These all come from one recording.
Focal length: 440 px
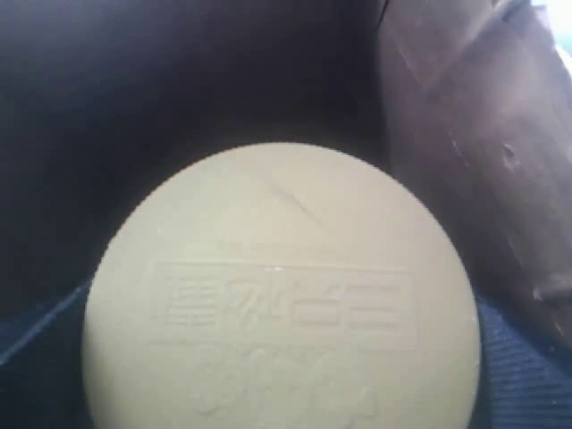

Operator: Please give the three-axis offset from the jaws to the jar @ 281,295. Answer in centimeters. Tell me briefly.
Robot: 0.0 cm left, 2.8 cm up and 3.5 cm back, gripper frame.
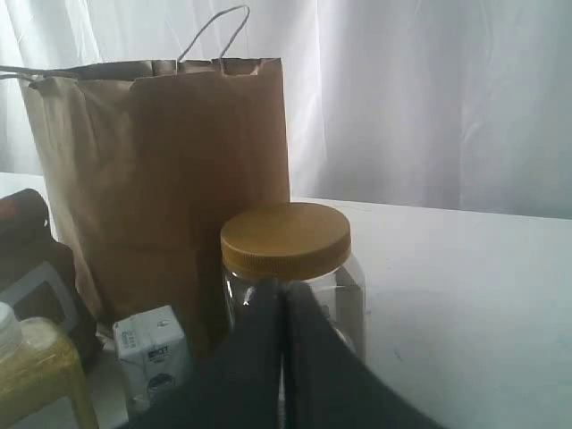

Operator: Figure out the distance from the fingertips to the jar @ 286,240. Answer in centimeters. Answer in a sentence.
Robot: The jar @ 286,240 is 17.8 cm away.
